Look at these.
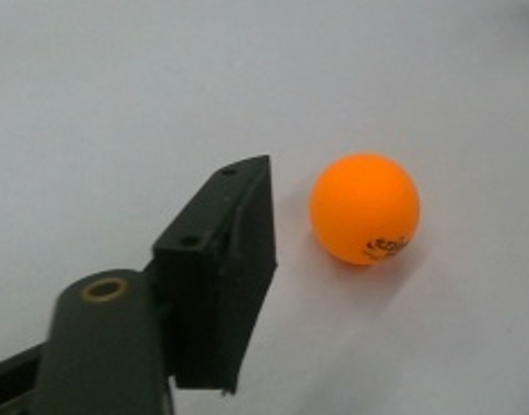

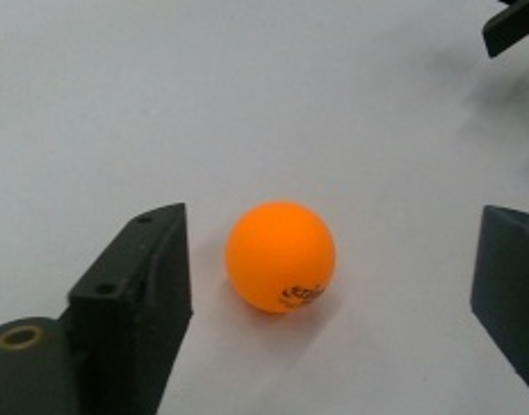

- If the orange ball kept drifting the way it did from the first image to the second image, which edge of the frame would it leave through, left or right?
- left
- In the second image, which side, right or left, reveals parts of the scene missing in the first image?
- right
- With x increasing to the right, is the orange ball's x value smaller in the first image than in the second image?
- no
